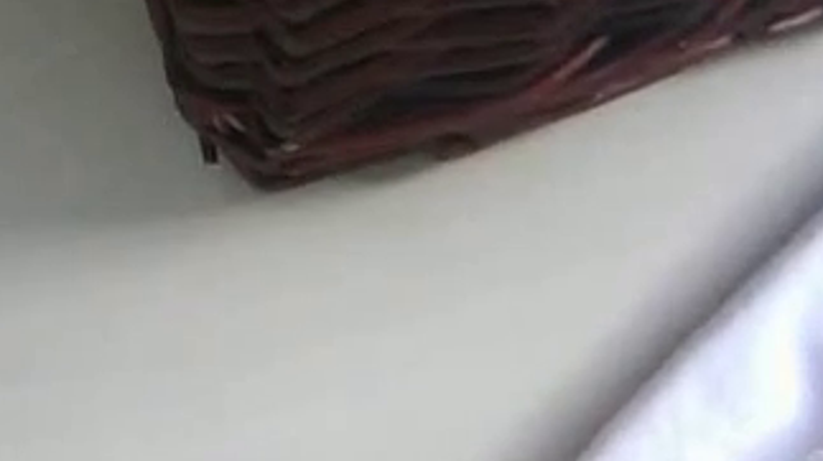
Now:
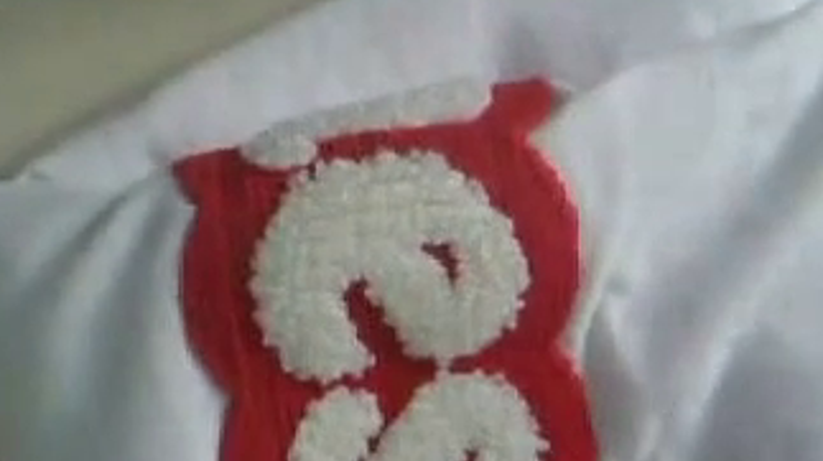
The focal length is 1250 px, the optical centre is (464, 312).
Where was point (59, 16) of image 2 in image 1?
[292, 261]
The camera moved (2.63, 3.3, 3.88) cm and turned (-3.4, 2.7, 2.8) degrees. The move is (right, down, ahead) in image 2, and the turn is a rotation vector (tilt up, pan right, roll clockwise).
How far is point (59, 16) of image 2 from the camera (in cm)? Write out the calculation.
Match in image 1: (292, 261)
Lens distortion: small
Without the rotation = (292, 261) rotated by (3.4, -2.7, -2.8) degrees = (227, 196)
Parallax in y = 196 - 16 = 180 px
Pixels from centre = 196 - 312 = -116 px
Depth = (focal length * move down - pixels from centre * move ahead) / parallax = (1250 * 3.3 - (-116) * 3.88) / 180 = (4125 - (-450.08)) / 180 = 4575.08 / 180 = 25.4 cm
